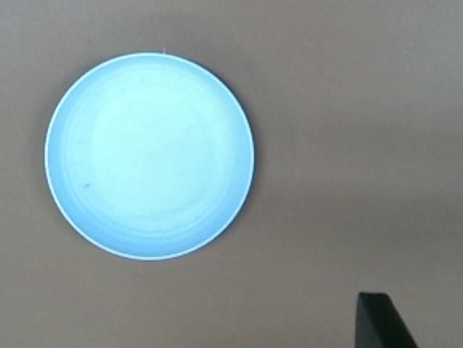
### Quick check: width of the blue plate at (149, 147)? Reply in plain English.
I'd say 19.8 centimetres.

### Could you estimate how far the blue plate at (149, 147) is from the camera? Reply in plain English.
It's about 60.6 centimetres away.

